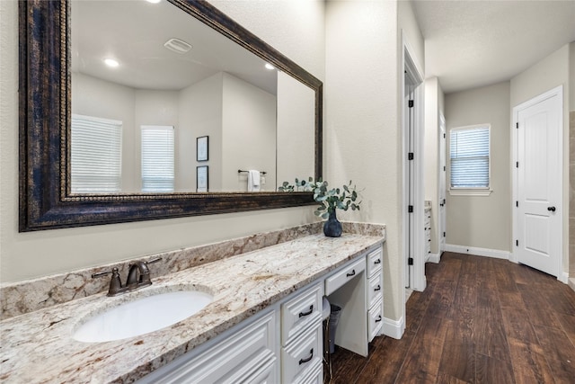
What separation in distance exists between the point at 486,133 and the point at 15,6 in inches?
225

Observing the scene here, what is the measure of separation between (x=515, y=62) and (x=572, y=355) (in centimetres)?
372

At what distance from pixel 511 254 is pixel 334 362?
4147 mm

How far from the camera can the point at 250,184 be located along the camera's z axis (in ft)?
5.55

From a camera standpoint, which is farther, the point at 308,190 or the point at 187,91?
the point at 308,190

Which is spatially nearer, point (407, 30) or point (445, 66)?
point (407, 30)

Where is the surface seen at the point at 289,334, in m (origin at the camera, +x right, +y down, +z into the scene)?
(0.01, 0.58, 1.08)

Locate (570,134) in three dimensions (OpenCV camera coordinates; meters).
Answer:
(3.46, -0.70, 3.22)

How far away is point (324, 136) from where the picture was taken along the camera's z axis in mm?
2377

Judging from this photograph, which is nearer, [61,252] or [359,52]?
[61,252]

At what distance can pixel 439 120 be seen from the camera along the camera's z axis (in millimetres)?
4211

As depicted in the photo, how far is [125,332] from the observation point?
893mm

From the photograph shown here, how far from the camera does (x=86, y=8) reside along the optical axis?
37.5 inches

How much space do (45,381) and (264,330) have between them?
60 cm

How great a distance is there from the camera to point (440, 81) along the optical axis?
14.2ft

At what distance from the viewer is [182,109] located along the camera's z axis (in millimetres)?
1304

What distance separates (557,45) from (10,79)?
5130 millimetres

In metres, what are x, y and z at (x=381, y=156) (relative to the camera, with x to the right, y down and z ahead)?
(0.75, -0.29, 2.09)

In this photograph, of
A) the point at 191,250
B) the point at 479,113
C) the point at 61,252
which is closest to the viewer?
the point at 61,252

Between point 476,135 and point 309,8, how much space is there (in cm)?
405

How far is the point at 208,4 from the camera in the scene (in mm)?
1357

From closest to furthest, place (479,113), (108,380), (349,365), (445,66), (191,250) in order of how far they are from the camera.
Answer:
(108,380)
(191,250)
(349,365)
(445,66)
(479,113)

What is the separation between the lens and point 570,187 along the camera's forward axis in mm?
3234
